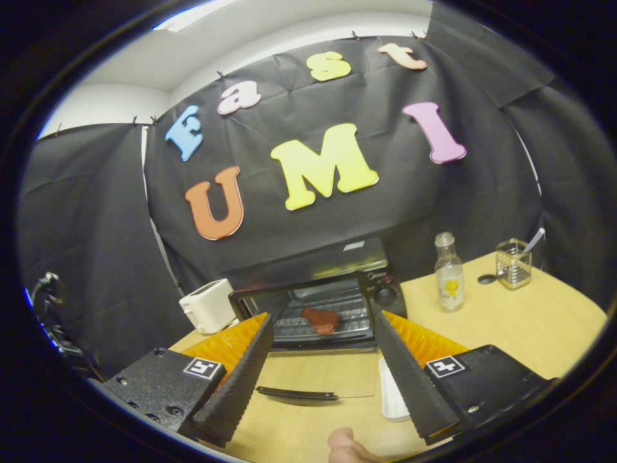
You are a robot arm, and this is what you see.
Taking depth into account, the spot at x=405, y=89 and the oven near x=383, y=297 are 851 millimetres apart.
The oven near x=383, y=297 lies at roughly 304 millimetres from the camera.
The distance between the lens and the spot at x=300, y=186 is 726 millimetres.
